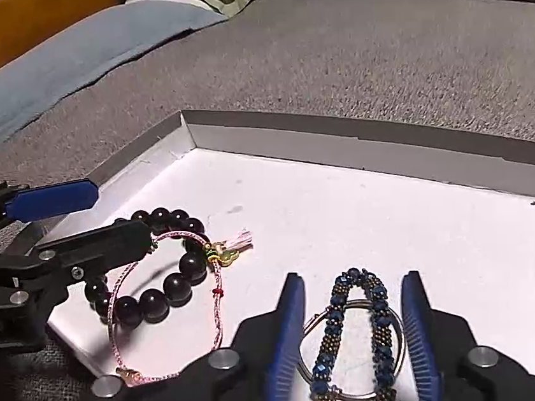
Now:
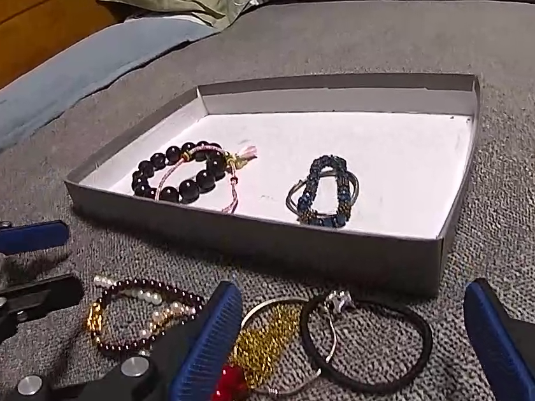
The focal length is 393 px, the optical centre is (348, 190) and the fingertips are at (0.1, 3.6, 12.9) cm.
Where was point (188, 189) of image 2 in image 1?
[153, 305]
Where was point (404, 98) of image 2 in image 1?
[466, 167]
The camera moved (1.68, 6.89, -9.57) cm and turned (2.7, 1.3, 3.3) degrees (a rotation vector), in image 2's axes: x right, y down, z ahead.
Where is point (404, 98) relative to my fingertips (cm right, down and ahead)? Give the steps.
In image 1: (466, 167)
Lens distortion: small
Corrected for the turn = (466, 167) rotated by (-2.7, -1.3, -3.3) degrees = (455, 179)
Disparity in y = 179 - 98 = 81 px
Pixels from centre = 179 - 190 = -11 px
Depth = (focal length · move down - pixels from centre · move ahead) / disparity = (393 · 6.89 - (-11) · (-9.57)) / 81 = (2707.77 - 105.27) / 81 = 2602.5 / 81 = 32.1 cm
Right of the camera = (x - centre x) · depth / focal length = (404 - 348) · 32.1 / 393 = 4.6 cm
Down from the camera = (y - centre y) · depth / focal length = (98 - 190) · 32.1 / 393 = -7.5 cm
Offset = (right, down, depth) - fingertips = (4.6, -7.5, 32.1) - (0.1, 3.6, 12.9) = (4.5, -11.1, 19.2) cm
If I closed now, would that point be between the fingertips? no
